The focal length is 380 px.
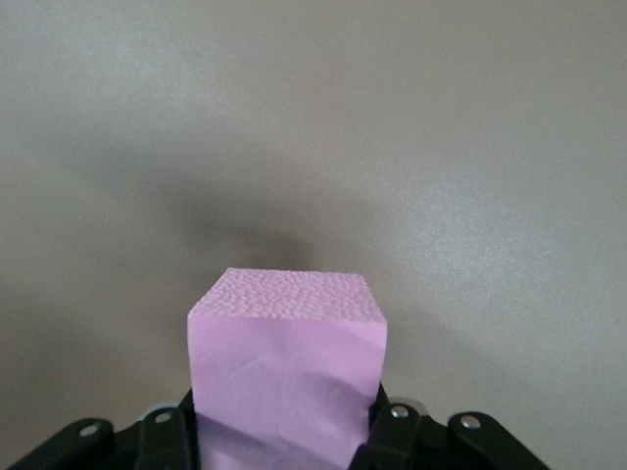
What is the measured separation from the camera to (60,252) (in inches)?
10.20

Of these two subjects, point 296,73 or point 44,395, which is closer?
point 296,73

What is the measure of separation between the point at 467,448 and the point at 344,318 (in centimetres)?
4.6

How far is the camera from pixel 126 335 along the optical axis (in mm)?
257

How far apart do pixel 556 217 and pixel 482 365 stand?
0.329 feet

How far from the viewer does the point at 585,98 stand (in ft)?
0.719

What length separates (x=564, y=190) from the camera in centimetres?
22.3

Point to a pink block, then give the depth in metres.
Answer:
[285,362], 0.112 metres

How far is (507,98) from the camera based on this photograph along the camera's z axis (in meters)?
0.224

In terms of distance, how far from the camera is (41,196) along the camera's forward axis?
25.8 centimetres

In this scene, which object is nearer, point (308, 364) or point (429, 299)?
point (308, 364)

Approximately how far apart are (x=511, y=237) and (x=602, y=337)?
80mm

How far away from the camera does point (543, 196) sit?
22.4 cm

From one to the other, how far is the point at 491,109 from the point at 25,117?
305mm

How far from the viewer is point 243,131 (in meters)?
0.241

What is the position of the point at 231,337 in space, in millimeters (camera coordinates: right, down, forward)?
(-25, 29, 111)

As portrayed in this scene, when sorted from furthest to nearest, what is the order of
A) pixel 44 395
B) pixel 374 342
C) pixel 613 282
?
pixel 44 395 > pixel 613 282 > pixel 374 342

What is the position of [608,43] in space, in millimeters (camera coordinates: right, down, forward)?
(169, -111, 217)
